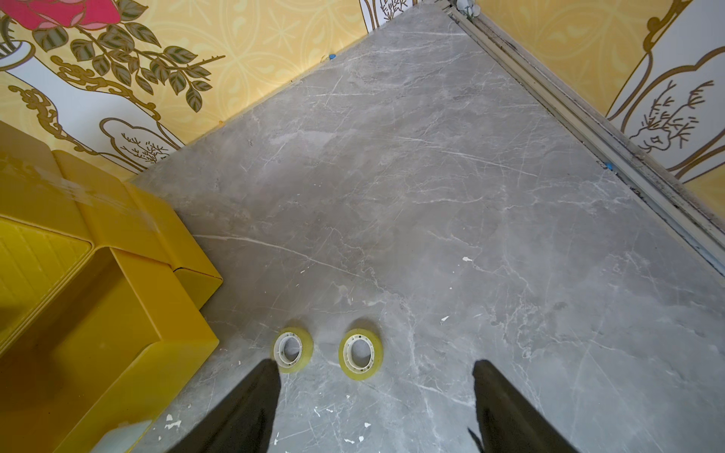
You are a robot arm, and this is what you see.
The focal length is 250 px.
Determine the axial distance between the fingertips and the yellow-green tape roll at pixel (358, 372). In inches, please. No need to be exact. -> Approx. 5in
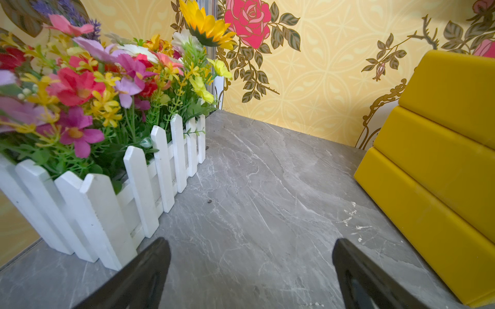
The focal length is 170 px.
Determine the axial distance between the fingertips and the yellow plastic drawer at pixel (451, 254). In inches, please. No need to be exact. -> Approx. 3in
